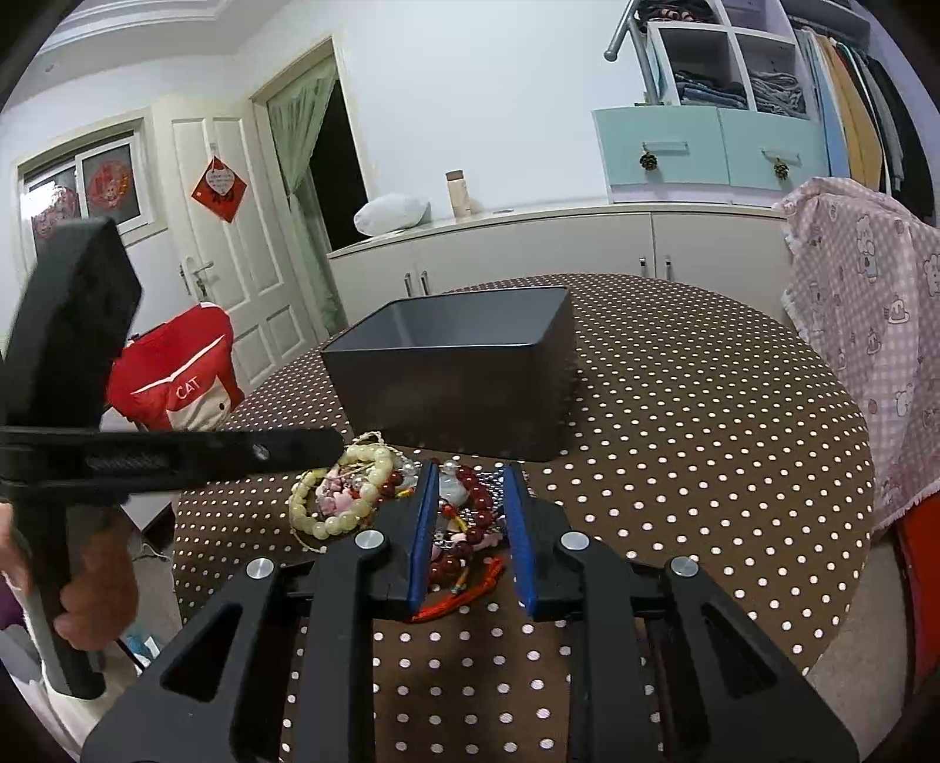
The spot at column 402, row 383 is 1.8 in above the table.
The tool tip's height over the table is 1.6 in.
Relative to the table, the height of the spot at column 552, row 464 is 0.0 in.
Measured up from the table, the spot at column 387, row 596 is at 2.8 in.
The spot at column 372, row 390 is 1.6 in above the table.
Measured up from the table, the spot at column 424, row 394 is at 1.5 in.
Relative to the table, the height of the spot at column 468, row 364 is 2.3 in.
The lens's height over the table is 5.3 in.
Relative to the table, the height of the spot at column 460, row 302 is 2.3 in.
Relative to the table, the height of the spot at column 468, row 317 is 1.9 in.
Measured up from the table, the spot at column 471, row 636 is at 0.0 in.
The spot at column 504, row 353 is 2.5 in above the table.
